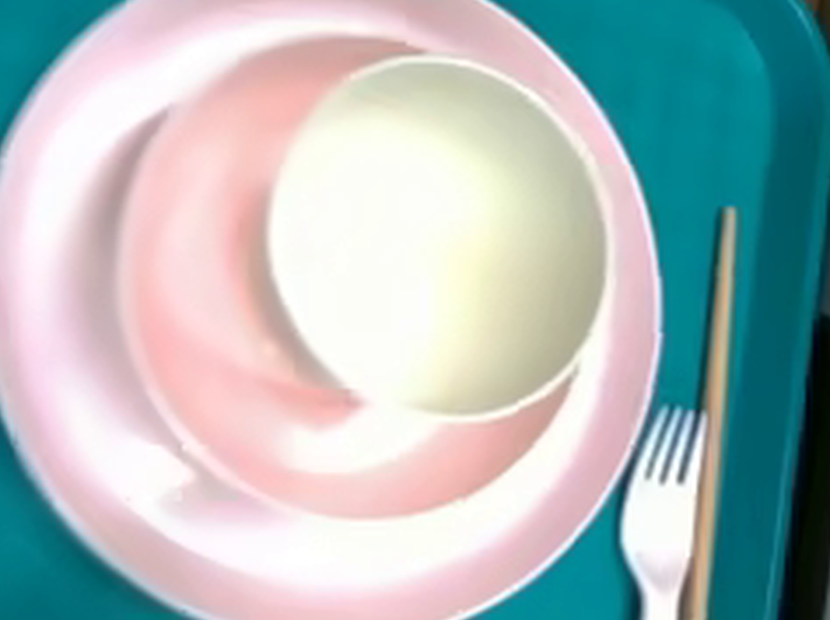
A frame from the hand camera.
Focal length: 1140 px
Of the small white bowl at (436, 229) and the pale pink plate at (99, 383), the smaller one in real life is the small white bowl.
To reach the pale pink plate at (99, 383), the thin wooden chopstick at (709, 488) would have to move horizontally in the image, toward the left.
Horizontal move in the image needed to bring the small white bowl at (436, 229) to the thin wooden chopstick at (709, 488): right.
